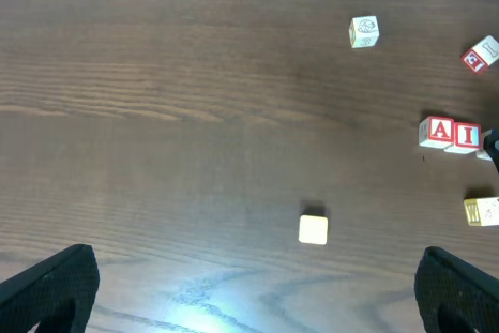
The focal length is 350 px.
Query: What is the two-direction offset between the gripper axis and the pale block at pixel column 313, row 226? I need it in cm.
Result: Right: 7 cm, then down: 19 cm
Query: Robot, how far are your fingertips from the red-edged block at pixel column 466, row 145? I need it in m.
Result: Approx. 0.39 m
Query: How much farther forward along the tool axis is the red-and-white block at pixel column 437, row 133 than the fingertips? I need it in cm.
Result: Approx. 30 cm
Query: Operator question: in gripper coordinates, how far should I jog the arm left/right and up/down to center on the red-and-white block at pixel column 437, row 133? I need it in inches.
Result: Right: 8 in, then down: 4 in
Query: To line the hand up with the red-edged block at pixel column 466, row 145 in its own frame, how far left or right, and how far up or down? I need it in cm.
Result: Right: 25 cm, then down: 11 cm
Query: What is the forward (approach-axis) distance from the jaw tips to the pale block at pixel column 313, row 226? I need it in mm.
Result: Approx. 240 mm
